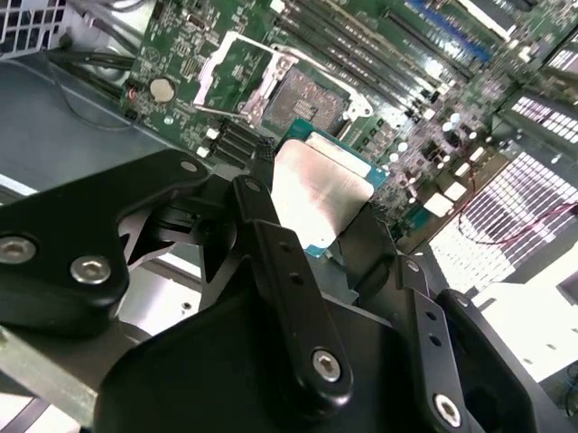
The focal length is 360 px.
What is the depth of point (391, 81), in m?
0.30
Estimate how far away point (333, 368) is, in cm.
6.2
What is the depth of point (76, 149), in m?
0.25
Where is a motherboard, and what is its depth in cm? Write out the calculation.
Position in the image: (406, 80)
Edge pixels: (125, 114), (493, 114)
Apparent size = 493 − 125 = 368 px
Physical size ≈ 32.6 cm
Depth = focal length × physical size ÷ apparent size = 360 × 32.6 ÷ 368 = 31.9 cm
